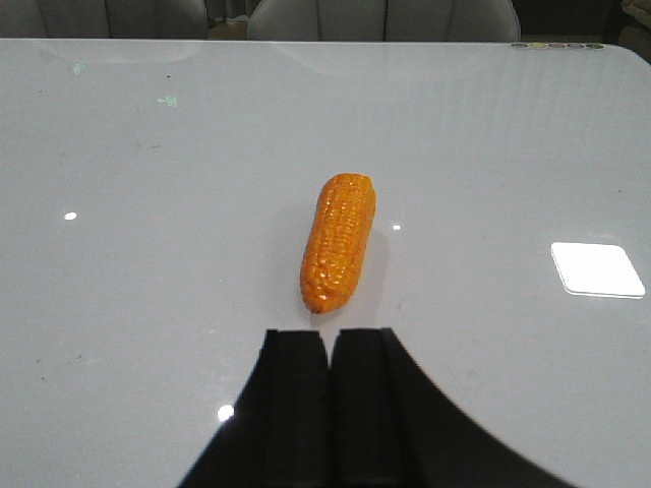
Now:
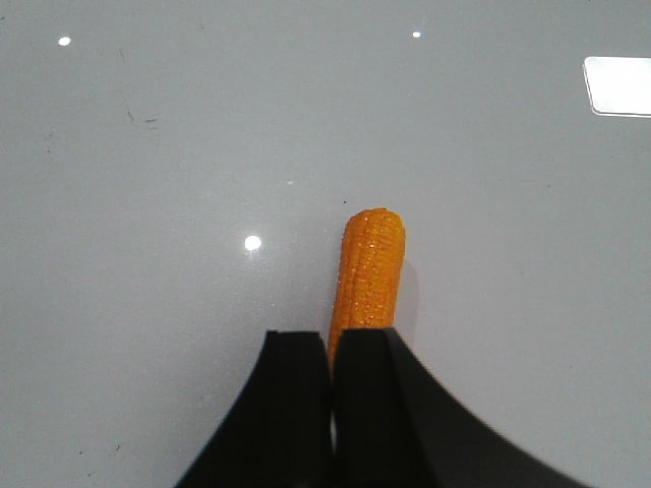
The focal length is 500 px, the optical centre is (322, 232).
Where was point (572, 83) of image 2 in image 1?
[516, 130]
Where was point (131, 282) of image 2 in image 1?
[118, 240]
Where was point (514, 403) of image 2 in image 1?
[482, 322]
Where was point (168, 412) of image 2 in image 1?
[137, 328]
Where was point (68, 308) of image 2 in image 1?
[53, 256]
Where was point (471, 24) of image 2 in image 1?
[431, 99]
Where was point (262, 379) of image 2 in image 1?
on the gripper
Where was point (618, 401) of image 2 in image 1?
[584, 320]
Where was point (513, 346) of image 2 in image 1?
[478, 283]
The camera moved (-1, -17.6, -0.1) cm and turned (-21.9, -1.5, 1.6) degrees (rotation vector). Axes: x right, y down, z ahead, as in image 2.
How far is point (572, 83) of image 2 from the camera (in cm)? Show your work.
In image 1: (516, 130)
Lens distortion: small
With the camera's turn undone = (516, 130) rotated by (21.9, 1.5, -1.6) degrees = (561, -108)
Parallax in y = -108 − 83 = -191 px
Pixels from centre = -108 − 232 = -340 px
Depth = (focal length × move down − pixels from centre × move ahead) ÷ parallax = (500 × (-17.6) − (-340) × (-0.1)) ÷ (-191) = (-8800 − 34) ÷ (-191) = -8834 ÷ (-191) = 46.3 cm
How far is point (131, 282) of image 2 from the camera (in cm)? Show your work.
In image 1: (118, 240)
Lens distortion: small
With the camera's turn undone = (118, 240) rotated by (21.9, 1.5, -1.6) degrees = (118, 47)
Parallax in y = 47 − 282 = -235 px
Pixels from centre = 47 − 232 = -185 px
Depth = (focal length × move down − pixels from centre × move ahead) ÷ parallax = (500 × (-17.6) − (-185) × (-0.1)) ÷ (-235) = (-8800 − 18.5) ÷ (-235) = -8818.5 ÷ (-235) = 37.5 cm
